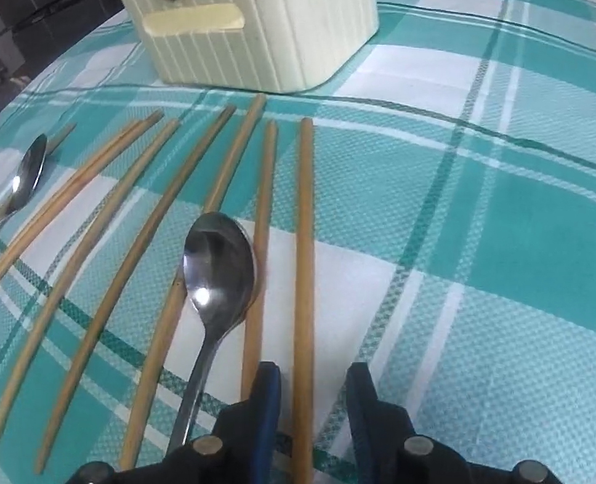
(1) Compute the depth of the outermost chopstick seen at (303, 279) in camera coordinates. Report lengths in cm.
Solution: 14.8 cm.
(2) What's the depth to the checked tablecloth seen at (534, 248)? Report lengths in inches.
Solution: Looks like 5.3 in.
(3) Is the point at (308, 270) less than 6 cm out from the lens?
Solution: No
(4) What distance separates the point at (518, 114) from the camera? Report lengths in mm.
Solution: The point at (518, 114) sits about 180 mm away.
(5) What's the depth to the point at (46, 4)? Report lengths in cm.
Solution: 86.2 cm or so.
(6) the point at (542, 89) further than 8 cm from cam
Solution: Yes
